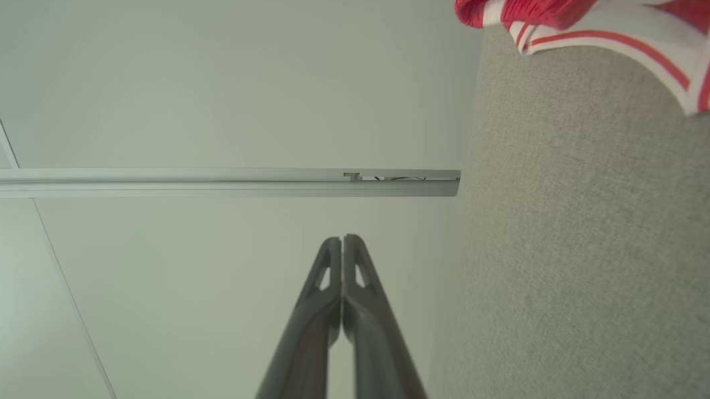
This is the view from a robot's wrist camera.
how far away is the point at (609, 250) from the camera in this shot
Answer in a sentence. The camera is separated from the point at (609, 250) by 17.1 cm.
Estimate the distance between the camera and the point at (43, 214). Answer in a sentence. The estimated depth of the point at (43, 214) from the camera is 76.4 cm.
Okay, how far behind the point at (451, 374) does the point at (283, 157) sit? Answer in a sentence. Taking the point at (451, 374) as the reference, the point at (283, 157) is farther away by 32.9 cm.
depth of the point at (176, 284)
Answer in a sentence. The point at (176, 284) appears at a camera distance of 85.4 cm.
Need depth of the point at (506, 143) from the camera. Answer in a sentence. Looking through the camera, the point at (506, 143) is about 28.7 cm away.
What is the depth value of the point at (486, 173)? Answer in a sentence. From where the picture was taken, the point at (486, 173) is about 32.6 cm away.
